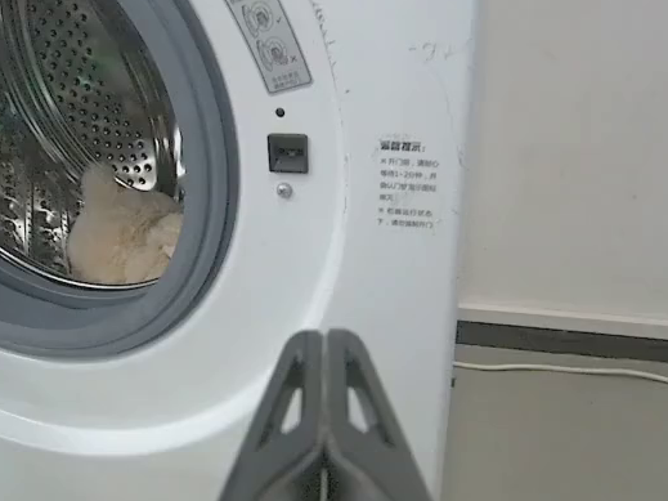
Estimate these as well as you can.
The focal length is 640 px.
Q1. Need depth of the point at [86, 416] from the camera.
A. 72.7 cm
B. 48.9 cm
A1. B.

Q2. Please report the distance between the lens and the point at [299, 180].
A. 36.2 cm
B. 72.0 cm
A2. A.

Q3. If I'm looking through this camera, how far away is the point at [124, 356]?
A. 26.2 cm
B. 138.4 cm
C. 45.7 cm
D. 79.5 cm
A3. C.

Q4. distance camera the point at [318, 98]
A. 7.4 cm
B. 72.4 cm
C. 33.9 cm
D. 15.9 cm
A4. C.

Q5. Depth of the point at [502, 459] from the viewer?
A. 36.5 cm
B. 77.3 cm
A5. B.

Q6. distance from camera to the point at [245, 388]?
A. 43.5 cm
B. 29.4 cm
A6. A.

Q7. What's the z-distance of the point at [521, 362] from the camera?
A. 94.5 cm
B. 186.0 cm
A7. A.

